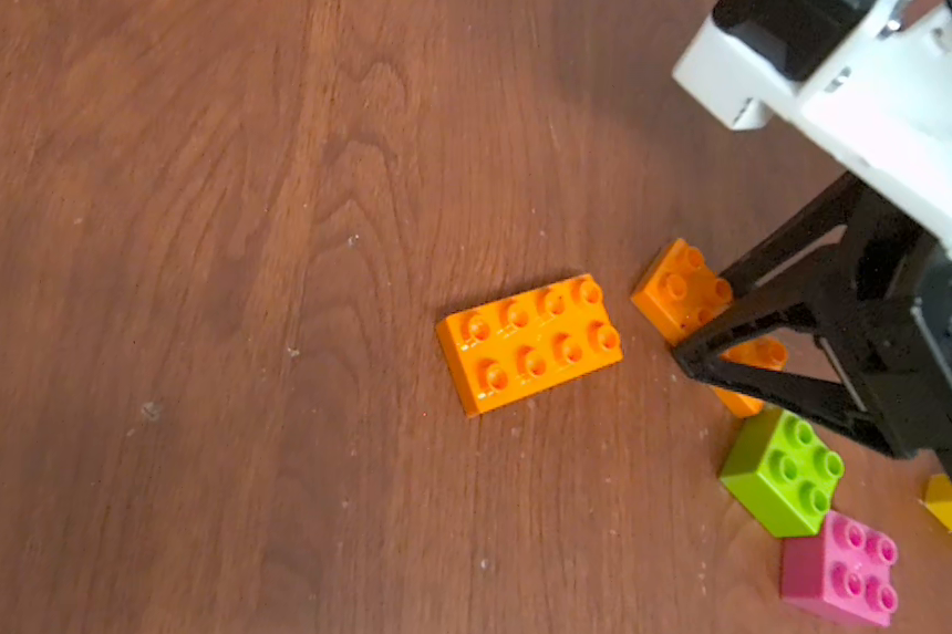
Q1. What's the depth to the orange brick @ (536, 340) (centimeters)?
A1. 26.2 centimeters.

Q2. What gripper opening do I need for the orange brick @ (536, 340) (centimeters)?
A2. 3.2 centimeters.

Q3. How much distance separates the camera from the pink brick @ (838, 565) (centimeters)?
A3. 27.5 centimeters.

